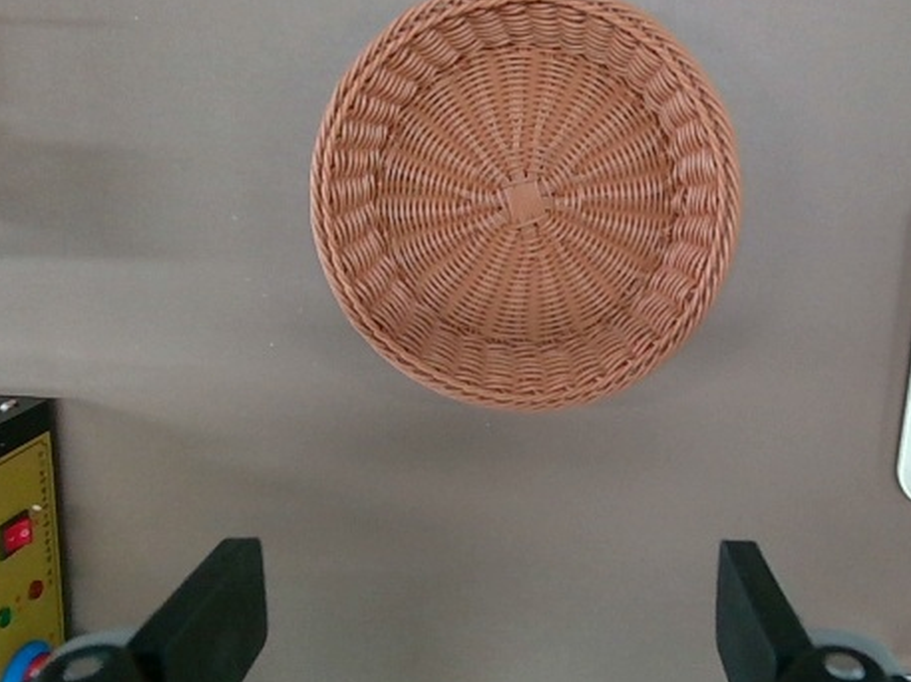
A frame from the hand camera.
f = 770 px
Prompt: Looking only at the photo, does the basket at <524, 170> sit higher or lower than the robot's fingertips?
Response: Higher.

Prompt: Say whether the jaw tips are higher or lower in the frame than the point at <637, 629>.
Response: Higher.

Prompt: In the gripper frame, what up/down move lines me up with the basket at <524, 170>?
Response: Up 8.3 centimetres.

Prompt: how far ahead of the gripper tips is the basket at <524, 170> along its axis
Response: 42.3 centimetres.

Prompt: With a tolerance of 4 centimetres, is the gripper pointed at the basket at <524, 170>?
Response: No.

